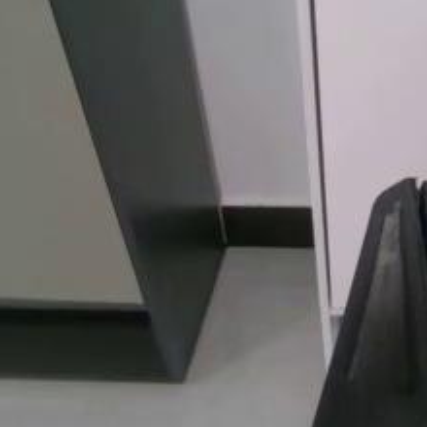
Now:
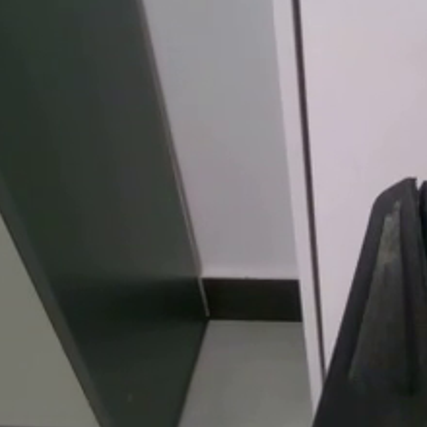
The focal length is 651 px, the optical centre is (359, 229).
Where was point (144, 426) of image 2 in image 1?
[177, 312]
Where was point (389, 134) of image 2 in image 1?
[377, 32]
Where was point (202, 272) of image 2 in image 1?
[222, 201]
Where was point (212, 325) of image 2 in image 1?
[230, 251]
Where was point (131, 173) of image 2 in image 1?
[169, 95]
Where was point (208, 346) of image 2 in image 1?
[226, 268]
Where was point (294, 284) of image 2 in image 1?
[306, 211]
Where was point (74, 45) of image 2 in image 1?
out of view
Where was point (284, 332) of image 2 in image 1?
[292, 255]
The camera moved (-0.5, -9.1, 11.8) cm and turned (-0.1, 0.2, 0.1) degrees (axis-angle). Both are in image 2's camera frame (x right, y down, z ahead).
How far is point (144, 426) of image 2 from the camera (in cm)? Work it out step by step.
Same point in image 1: (177, 312)
Lens distortion: small
With the camera's turn undone = (177, 312) rotated by (0.1, -0.2, -0.1) degrees = (175, 311)
Disparity in y = 311 - 426 = -115 px
Pixels from centre = 311 - 229 = 82 px
Depth = (focal length * move down - pixels from centre * move ahead) / disparity = (651 * (-9.1) - 82 * 11.8) / (-115) = (-5924.1 - 967.6) / (-115) = -6891.7 / (-115) = 59.9 cm
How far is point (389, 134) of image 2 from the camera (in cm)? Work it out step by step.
Same point in image 1: (377, 32)
Lens distortion: small
With the camera's turn undone = (377, 32) rotated by (0.1, -0.2, -0.1) degrees = (374, 31)
Disparity in y = 31 - 134 = -103 px
Pixels from centre = 31 - 229 = -198 px
Depth = (focal length * move down - pixels from centre * move ahead) / disparity = (651 * (-9.1) - (-198) * 11.8) / (-103) = (-5924.1 - (-2336.4)) / (-103) = -3587.7 / (-103) = 34.8 cm
